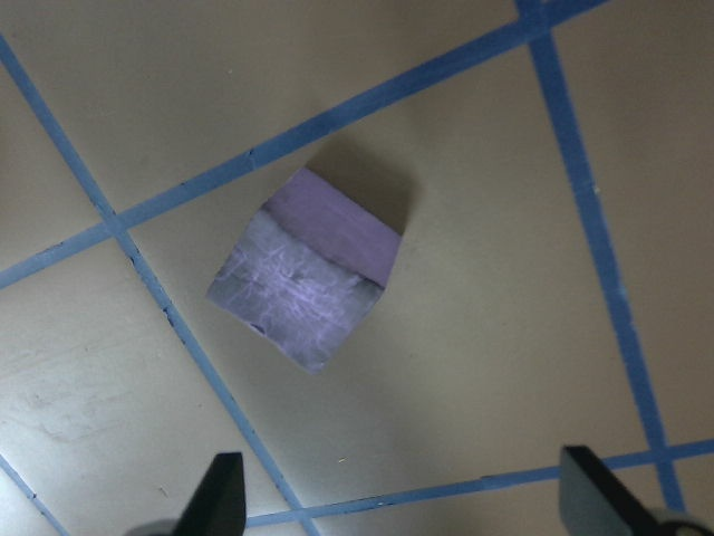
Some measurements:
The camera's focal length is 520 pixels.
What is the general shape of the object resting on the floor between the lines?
The object is roughly cube-shaped.
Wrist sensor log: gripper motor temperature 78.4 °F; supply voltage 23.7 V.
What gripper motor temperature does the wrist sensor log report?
The reported gripper motor temperature is 78.4 °F.
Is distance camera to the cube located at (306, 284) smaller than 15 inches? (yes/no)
yes
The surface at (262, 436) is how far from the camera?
about 13.6 inches
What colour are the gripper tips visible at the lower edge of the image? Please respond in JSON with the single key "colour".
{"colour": "black"}
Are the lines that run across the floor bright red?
No, the lines across the floor are blue.
